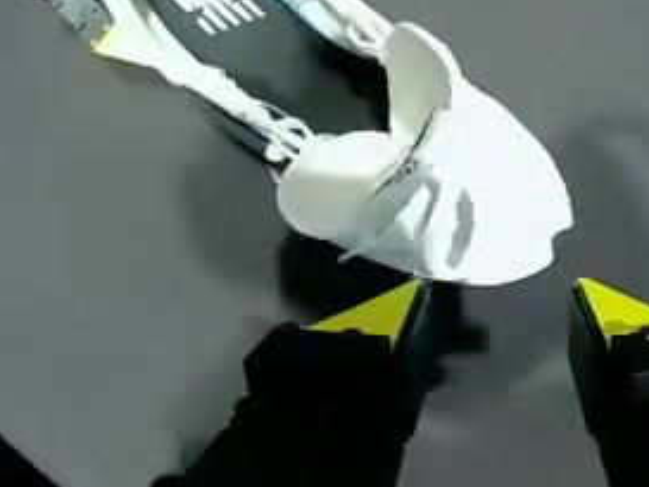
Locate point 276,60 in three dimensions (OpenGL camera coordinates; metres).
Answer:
(-0.028, 0.092, -0.251)

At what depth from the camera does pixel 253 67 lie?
254 mm

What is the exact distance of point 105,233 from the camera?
30.5cm

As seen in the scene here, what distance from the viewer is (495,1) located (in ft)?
0.882

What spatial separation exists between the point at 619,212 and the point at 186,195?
0.266 m

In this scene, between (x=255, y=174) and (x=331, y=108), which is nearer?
(x=331, y=108)

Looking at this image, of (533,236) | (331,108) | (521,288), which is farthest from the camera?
(521,288)

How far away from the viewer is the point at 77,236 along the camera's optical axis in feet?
1.008

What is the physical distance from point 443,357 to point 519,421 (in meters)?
0.068

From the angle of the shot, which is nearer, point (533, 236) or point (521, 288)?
point (533, 236)

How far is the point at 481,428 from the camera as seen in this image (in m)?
0.297

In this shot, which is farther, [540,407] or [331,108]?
[540,407]

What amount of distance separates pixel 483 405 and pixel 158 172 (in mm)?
239

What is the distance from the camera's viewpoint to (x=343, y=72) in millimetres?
251

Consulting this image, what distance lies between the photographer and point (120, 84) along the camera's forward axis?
295 millimetres

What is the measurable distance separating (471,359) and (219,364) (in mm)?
152

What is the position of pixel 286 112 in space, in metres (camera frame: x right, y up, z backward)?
(-0.021, 0.066, -0.257)

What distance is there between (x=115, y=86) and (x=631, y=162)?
0.334 m

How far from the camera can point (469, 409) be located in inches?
11.66

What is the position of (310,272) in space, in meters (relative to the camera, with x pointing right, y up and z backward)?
(-0.009, -0.017, -0.294)

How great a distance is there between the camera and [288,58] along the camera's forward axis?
0.250 metres

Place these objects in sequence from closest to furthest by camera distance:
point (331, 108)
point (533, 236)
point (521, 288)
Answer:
point (533, 236), point (331, 108), point (521, 288)

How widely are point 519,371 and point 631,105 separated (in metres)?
0.187
